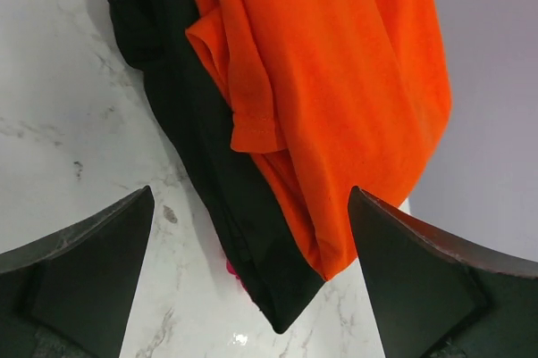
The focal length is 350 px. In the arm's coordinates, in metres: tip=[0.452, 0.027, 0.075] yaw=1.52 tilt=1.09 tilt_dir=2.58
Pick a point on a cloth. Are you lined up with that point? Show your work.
Cloth: pixel (152, 18)
Going straight down, the gripper lands at: (173, 188)
Error right in the picture: about -0.028 m
Error up in the picture: about 0.081 m
Picture right, in the arm's axes = (cos(yaw), sin(yaw)) = (cos(1.52), sin(1.52)) = (0.051, 0.999)
Picture up, in the arm's axes = (-sin(yaw), cos(yaw)) = (-0.999, 0.051)
Move = error right * picture right + error up * picture up = -0.028 * (0.051, 0.999) + 0.081 * (-0.999, 0.051) = (-0.082, -0.024) m
Goal = tip + move = (0.452, 0.027) + (-0.082, -0.024) = (0.370, 0.003) m
Length of the move = sqrt((-0.082)^2 + (-0.024)^2) = 0.085 m
Lined up (within 0.02 m)? 0.085 >= 0.02, so no
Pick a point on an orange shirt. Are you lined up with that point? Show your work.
Orange shirt: pixel (315, 36)
Going straight down, the gripper lands at: (173, 188)
Error right in the picture: about 0.029 m
Error up in the picture: about 0.074 m
Picture right, in the arm's axes = (cos(yaw), sin(yaw)) = (cos(1.52), sin(1.52)) = (0.051, 0.999)
Picture up, in the arm's axes = (-sin(yaw), cos(yaw)) = (-0.999, 0.051)
Move = error right * picture right + error up * picture up = 0.029 * (0.051, 0.999) + 0.074 * (-0.999, 0.051) = (-0.072, 0.033) m
Goal = tip + move = (0.452, 0.027) + (-0.072, 0.033) = (0.380, 0.060) m
Length of the move = sqrt((-0.072)^2 + 0.033^2) = 0.079 m
Lined up (within 0.02 m)? 0.079 >= 0.02, so no
